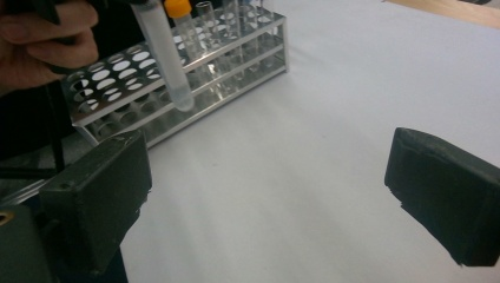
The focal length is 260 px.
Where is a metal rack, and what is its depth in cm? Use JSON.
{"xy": [204, 60], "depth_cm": 26.2}
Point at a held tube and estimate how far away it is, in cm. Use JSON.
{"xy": [165, 56], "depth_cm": 14.3}
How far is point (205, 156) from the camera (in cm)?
26.8
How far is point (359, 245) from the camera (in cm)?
18.5
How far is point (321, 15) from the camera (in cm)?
43.1
